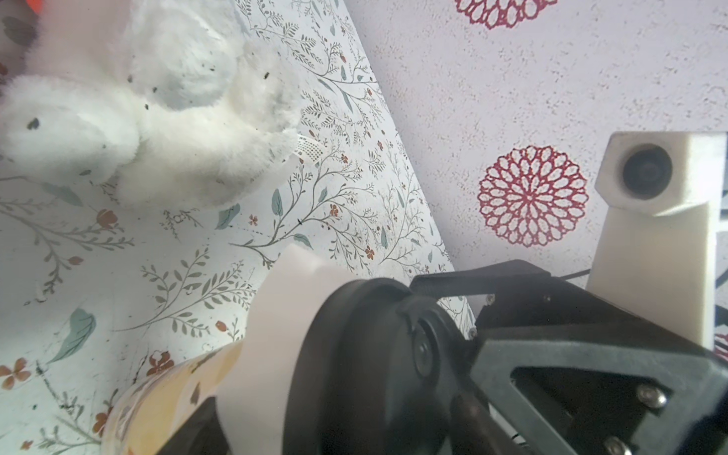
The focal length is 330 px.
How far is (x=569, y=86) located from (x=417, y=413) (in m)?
0.614

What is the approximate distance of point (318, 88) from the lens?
1.450 ft

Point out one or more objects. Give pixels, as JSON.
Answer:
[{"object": "black round lid", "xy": [346, 394]}, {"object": "leak-proof paper", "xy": [273, 341]}, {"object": "cup", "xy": [161, 403]}]

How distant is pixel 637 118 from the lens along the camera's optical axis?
1.700 ft

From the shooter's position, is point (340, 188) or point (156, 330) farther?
point (340, 188)

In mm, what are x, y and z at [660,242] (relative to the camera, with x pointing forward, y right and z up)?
(141, 119, -6)

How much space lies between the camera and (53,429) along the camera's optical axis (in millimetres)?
158

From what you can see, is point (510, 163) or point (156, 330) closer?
point (156, 330)

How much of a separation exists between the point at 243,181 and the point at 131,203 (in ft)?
0.223

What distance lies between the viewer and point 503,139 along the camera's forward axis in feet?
2.011

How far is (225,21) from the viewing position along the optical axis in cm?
14.9

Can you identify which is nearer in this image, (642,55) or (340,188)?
(340,188)

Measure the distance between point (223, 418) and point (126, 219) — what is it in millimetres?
182

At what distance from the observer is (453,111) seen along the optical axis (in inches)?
25.31

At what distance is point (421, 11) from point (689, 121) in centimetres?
44.3

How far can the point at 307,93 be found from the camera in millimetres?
417

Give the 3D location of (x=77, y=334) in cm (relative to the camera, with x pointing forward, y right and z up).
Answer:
(17.5, -15.6, -5.5)

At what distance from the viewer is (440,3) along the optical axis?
60.5 cm
